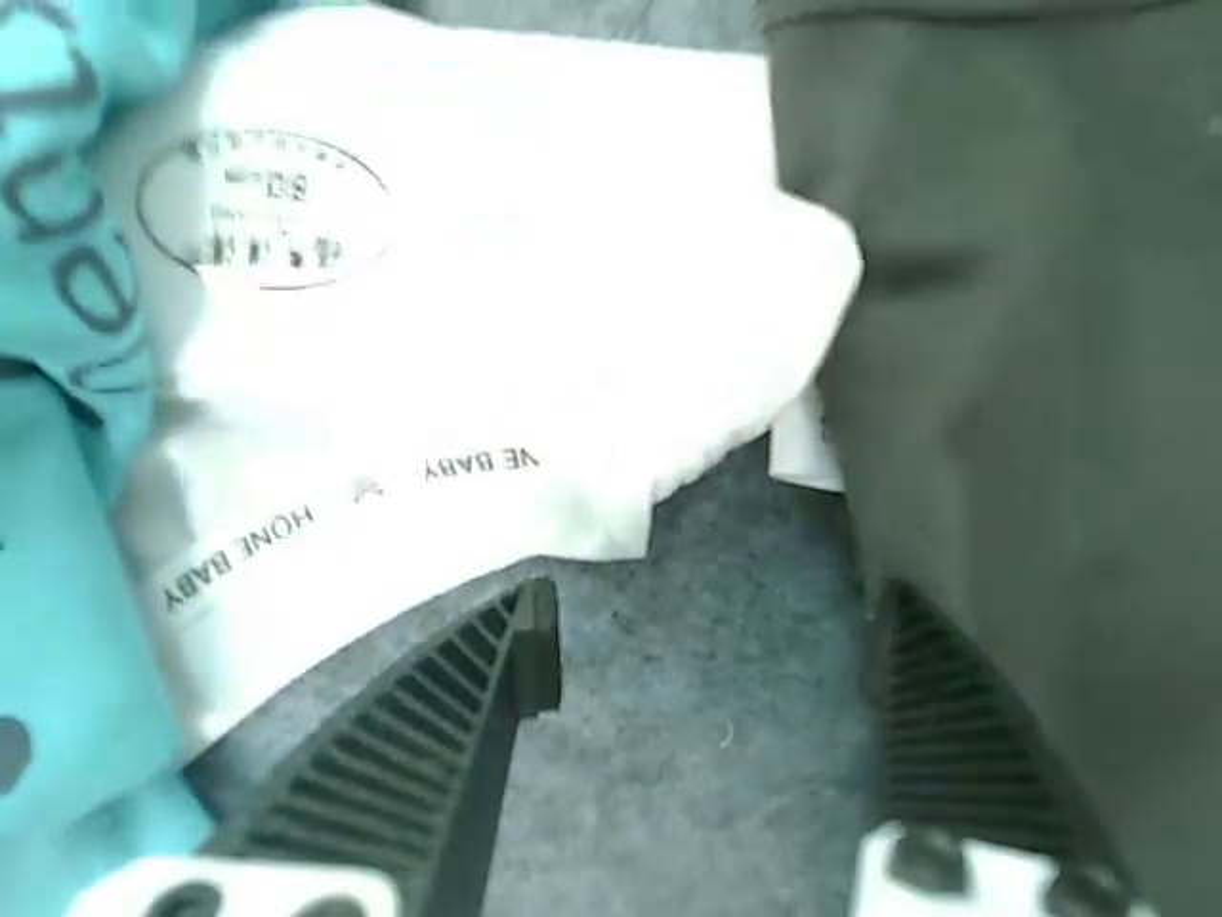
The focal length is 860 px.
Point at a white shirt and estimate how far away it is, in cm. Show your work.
Location: (478, 287)
Endpoints: (158, 418), (772, 144)
Size in pixels = √((772 - 158)² + (418 - 144)²) = 672 px
True size ≈ 10.2 cm
Distance = focal length · true size / size in pixels = 860 · 10.2 / 672 = 13.1 cm
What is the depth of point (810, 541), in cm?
14.9
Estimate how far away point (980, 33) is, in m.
0.14
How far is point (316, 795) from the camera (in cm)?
8.5
